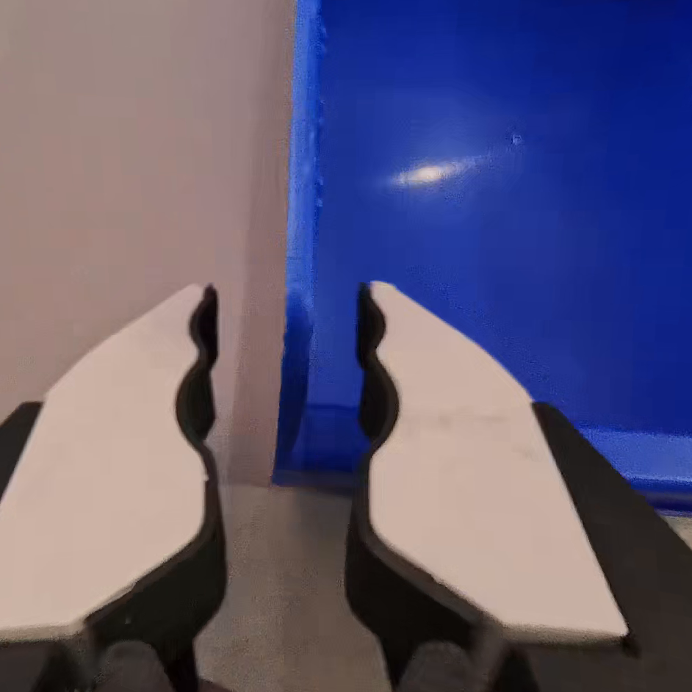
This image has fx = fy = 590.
60 cm — is the spot at pixel column 214, row 84 closer than that to the camera? Reply YES or NO. YES
4.9 cm — is the spot at pixel column 64, row 507 closer than that to the camera? Reply YES or NO. NO
20 cm — is the spot at pixel column 74, row 415 closer than that to the camera? Reply YES or NO. YES
20 cm — is the spot at pixel column 499, row 496 closer than that to the camera? Reply YES or NO. YES
40 cm — is the spot at pixel column 682, row 91 closer than that to the camera? Reply YES or NO. YES
